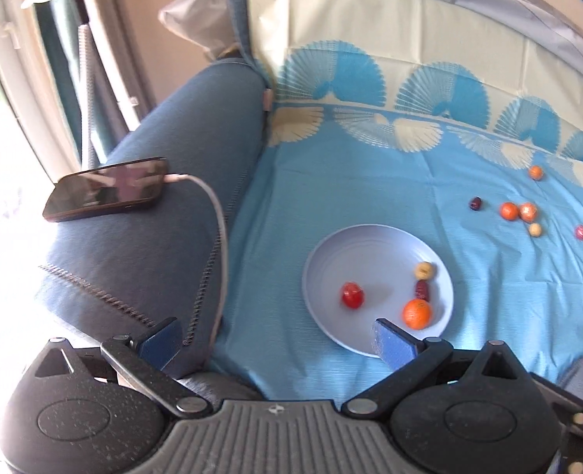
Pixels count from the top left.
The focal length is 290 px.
Input: I need to know if the surface at (421,282) is closer than 53 cm to the camera.
Output: yes
Input: Which is closer to the camera if you compare the surface at (475,131) and the surface at (474,291)?
Output: the surface at (474,291)
Input: From where this photo was taken, how far away is the phone at (106,193) in centimetres?
Output: approximately 26.8 cm
Input: Say the depth of the surface at (275,177). (in centimetres)
Output: approximately 51.9 cm
